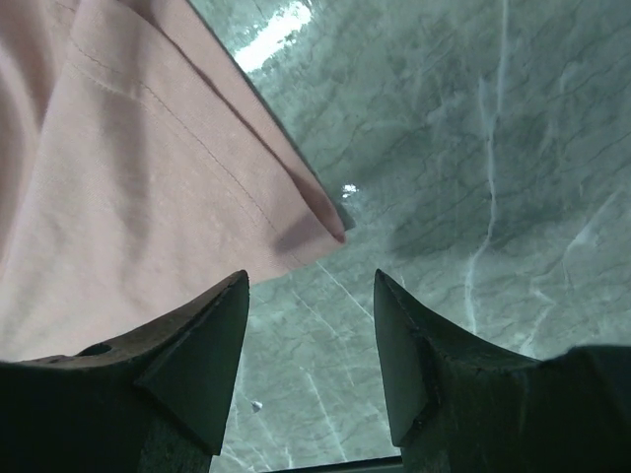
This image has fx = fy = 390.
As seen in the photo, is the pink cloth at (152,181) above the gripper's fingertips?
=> Yes.
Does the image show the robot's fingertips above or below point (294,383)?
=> The robot's fingertips appear above point (294,383) in the image.
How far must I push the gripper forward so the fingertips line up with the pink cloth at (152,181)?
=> Looks like 4.4 cm.
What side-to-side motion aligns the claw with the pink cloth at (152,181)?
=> Around 7.0 cm left.
